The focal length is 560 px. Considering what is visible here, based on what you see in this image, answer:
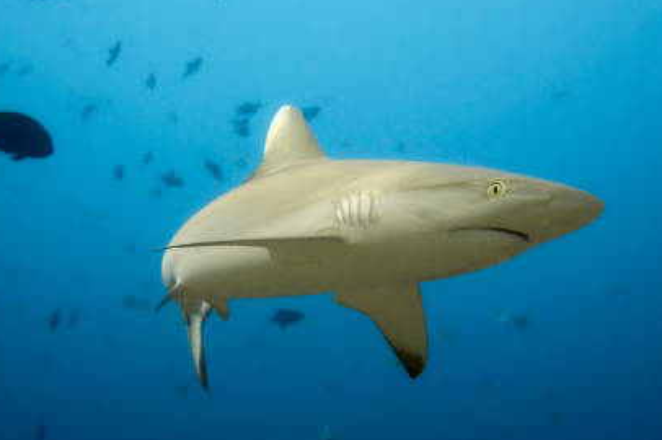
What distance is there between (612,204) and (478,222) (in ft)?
86.8

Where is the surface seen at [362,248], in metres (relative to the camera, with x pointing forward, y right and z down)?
(1.80, 0.10, 0.09)

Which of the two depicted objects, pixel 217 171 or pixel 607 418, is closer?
pixel 217 171

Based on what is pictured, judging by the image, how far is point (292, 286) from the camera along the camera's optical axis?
88.7 inches

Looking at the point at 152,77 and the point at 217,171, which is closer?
the point at 217,171

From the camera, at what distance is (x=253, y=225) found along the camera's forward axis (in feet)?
7.04

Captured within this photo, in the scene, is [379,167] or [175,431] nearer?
[379,167]

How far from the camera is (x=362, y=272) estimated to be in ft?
6.39

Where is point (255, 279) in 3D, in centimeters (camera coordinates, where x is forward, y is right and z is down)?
(230, -31, 25)

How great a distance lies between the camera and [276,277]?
2201mm

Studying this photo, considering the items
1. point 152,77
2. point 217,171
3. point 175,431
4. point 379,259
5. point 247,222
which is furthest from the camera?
point 175,431

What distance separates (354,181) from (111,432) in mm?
15794

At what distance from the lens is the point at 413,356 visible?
251cm

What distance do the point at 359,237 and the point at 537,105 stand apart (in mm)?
26784

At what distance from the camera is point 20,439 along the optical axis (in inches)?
541

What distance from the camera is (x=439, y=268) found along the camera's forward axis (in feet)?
6.02

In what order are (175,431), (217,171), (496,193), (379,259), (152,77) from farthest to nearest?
(175,431)
(152,77)
(217,171)
(379,259)
(496,193)

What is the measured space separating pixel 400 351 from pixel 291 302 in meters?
12.8

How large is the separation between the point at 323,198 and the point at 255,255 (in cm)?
44

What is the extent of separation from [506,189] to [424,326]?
42.0 inches

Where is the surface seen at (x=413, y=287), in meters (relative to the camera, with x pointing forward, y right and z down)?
(2.42, 0.36, 0.30)

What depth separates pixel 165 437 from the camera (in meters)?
15.2

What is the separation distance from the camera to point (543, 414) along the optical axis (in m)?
16.2
